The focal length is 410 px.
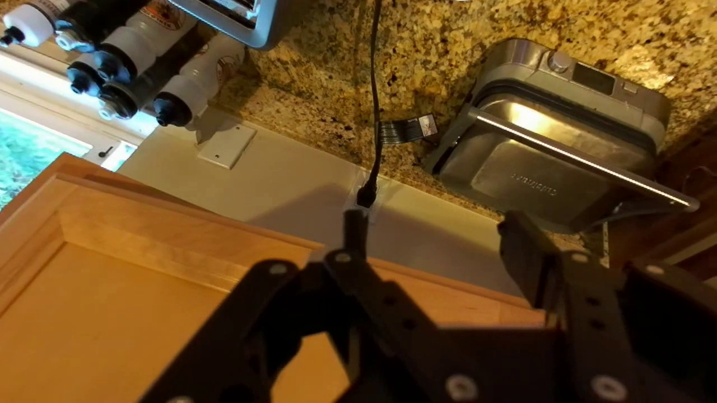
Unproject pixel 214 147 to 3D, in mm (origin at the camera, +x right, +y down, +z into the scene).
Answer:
(-289, -109, 812)

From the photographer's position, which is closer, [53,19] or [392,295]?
[392,295]

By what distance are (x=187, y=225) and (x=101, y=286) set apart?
0.087 meters

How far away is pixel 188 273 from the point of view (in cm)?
34.7

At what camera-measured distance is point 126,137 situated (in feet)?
2.771

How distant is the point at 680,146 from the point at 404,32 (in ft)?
1.687

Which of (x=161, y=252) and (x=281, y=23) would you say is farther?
(x=281, y=23)

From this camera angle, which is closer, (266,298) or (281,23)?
(266,298)

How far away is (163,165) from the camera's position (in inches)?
30.45

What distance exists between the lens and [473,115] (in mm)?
551

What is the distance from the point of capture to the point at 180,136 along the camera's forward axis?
0.811m

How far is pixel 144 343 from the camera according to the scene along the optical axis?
323 mm

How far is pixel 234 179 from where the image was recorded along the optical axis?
30.98 inches

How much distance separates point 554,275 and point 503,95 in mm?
551

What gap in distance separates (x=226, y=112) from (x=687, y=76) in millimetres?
811

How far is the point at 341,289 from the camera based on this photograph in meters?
0.107

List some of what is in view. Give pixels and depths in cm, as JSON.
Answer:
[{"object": "contact grill", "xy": [543, 145], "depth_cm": 55.5}]

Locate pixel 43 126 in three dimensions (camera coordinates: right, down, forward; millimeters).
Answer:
(-646, -154, 835)
